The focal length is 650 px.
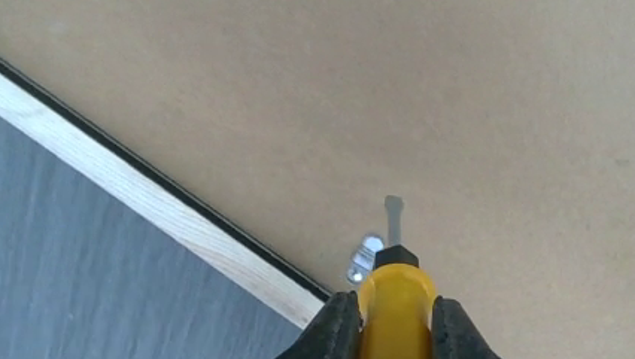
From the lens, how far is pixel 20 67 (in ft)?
0.92

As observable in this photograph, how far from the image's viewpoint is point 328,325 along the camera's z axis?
0.12m

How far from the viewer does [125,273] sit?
29.6 cm

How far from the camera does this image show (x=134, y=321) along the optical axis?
29.9 cm

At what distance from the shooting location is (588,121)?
223mm

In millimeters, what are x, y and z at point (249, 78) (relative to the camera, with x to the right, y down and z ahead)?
(-25, -38, 254)

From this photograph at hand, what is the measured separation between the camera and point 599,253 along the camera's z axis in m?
0.23

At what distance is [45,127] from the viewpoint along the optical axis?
0.27 metres

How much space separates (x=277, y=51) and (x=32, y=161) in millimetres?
125

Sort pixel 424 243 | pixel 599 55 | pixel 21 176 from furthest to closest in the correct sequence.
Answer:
pixel 21 176, pixel 424 243, pixel 599 55

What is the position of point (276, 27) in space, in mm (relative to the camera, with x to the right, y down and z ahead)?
(-14, -56, 247)

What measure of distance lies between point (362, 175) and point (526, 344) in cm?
9.4

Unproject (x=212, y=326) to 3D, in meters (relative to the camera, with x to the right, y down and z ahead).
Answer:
(-0.046, 0.066, 0.290)

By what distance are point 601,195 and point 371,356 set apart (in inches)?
6.13

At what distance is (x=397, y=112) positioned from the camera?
0.791 feet

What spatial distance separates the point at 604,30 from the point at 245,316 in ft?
0.61

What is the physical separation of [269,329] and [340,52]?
0.12 meters

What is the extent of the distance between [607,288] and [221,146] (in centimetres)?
16.0

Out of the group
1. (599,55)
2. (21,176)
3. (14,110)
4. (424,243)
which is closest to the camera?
(599,55)

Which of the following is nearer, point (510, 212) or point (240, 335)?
point (510, 212)

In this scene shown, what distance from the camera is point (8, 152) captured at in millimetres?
298

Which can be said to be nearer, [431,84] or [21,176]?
[431,84]

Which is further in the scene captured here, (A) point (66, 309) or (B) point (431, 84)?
(A) point (66, 309)
